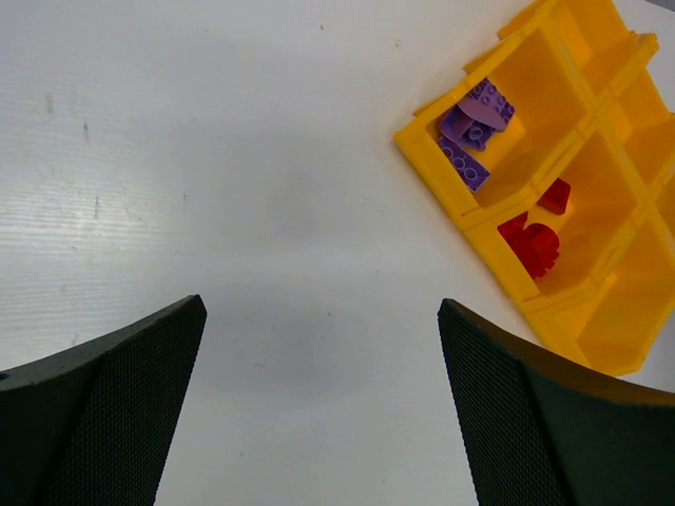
how far ahead along the gripper direction is the purple bricks @ (475, 127)
In m, please.
About 0.277 metres.

The purple bricks @ (475, 127), left or right of the fingertips, and how much, in m?
Right by 0.139 metres.

